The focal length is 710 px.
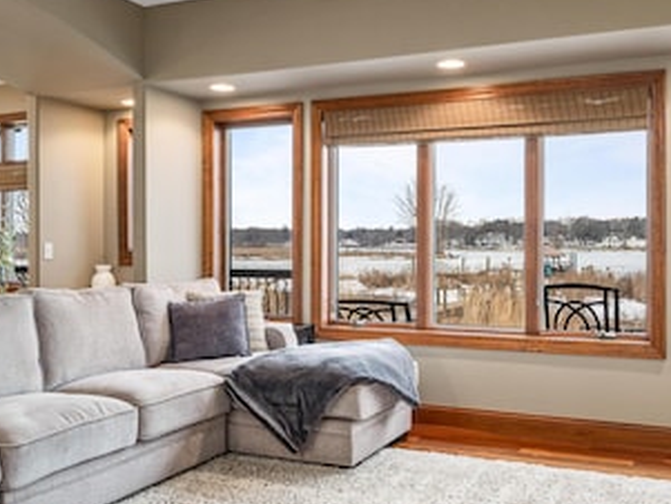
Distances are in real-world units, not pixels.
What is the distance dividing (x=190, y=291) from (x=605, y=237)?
107 inches

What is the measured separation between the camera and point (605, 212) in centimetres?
436

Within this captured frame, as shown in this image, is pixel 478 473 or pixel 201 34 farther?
pixel 201 34

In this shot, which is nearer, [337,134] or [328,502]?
[328,502]

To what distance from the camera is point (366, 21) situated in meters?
4.37

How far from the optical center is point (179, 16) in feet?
16.7

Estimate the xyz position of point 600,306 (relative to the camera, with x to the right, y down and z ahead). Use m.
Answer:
(1.69, 0.35, 4.37)

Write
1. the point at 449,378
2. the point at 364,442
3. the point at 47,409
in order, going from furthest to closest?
the point at 449,378, the point at 364,442, the point at 47,409

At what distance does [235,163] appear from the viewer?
19.1 ft

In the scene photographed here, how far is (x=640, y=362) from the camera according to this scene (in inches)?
161

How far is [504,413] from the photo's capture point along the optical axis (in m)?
4.48

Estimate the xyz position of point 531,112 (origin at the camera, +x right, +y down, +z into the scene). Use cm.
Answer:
(126, -89, 445)

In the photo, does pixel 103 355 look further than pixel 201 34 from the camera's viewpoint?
No

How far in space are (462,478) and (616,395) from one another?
1278 mm

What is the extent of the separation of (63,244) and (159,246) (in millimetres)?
1067

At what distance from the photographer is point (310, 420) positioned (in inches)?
145

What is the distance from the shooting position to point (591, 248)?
14.5 ft

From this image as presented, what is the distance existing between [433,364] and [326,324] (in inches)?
34.7

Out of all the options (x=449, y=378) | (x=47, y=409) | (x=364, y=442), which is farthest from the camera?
(x=449, y=378)

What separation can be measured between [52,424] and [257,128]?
128 inches

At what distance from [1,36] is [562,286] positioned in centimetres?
389

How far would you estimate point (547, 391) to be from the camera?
14.3ft

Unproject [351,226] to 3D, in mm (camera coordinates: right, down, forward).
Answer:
(127, -186, 5234)
